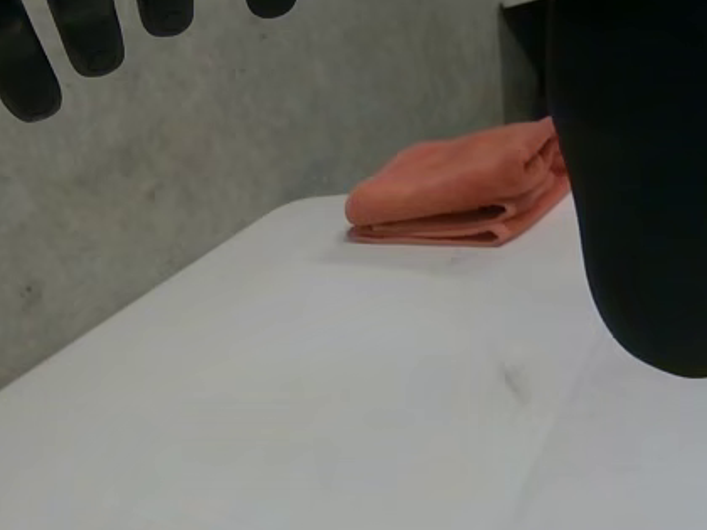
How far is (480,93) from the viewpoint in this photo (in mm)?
1610

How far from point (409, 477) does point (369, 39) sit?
0.99m

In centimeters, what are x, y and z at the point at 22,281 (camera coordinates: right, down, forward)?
(-35.3, 1.8, 67.4)

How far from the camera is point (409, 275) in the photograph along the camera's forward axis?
2.049ft

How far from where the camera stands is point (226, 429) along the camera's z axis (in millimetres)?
464

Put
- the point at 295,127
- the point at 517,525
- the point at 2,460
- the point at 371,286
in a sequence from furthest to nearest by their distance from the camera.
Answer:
the point at 295,127 > the point at 371,286 > the point at 2,460 > the point at 517,525

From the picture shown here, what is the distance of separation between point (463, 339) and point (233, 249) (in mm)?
447

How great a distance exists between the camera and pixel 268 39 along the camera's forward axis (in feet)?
3.26

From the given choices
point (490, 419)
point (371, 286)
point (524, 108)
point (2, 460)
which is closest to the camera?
point (490, 419)

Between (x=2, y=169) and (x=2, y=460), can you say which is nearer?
(x=2, y=460)

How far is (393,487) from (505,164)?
1.215ft

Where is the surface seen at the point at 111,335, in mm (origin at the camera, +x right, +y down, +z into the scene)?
(-265, 78, 704)

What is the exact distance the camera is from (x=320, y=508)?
366 mm

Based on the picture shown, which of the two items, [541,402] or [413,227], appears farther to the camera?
[413,227]

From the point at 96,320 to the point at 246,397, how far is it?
13.23 inches

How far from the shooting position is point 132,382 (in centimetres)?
57.6

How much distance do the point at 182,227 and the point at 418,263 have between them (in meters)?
0.36

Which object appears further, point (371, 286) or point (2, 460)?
point (371, 286)

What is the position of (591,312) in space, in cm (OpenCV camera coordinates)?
(16.8, 3.3, 48.6)

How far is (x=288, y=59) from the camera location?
3.381 feet

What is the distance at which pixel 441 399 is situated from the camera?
43.3cm

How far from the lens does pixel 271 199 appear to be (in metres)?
1.00

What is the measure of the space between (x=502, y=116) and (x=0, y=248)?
1344mm
